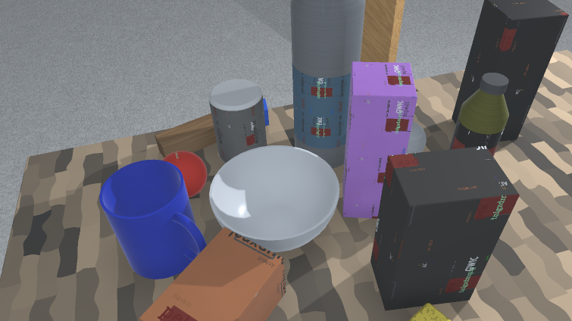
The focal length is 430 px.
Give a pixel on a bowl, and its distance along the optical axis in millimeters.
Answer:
(275, 196), 590 millimeters

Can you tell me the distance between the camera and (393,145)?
1.565 ft

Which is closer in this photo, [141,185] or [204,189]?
[141,185]

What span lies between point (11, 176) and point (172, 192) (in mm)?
1461

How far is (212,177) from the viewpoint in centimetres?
63.1

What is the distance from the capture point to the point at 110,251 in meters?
0.541

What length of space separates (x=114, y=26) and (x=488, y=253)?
2666mm

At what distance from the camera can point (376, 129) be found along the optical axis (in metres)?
0.464

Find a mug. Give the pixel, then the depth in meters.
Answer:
(156, 232), 0.456 meters

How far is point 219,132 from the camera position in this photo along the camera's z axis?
608 mm

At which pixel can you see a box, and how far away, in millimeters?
(513, 51), 556 millimeters

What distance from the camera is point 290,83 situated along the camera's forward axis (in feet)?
6.837

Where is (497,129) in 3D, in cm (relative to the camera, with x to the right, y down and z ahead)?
(26.2, -3.8, 53.5)

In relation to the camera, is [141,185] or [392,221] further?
[141,185]

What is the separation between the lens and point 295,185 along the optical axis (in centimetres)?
58.8

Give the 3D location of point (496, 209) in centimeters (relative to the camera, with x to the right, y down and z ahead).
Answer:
(18.0, 4.2, 36.9)

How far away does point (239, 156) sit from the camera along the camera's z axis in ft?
1.852

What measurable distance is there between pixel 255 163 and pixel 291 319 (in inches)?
8.17

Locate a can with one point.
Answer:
(237, 117)

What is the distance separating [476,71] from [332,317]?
400 millimetres
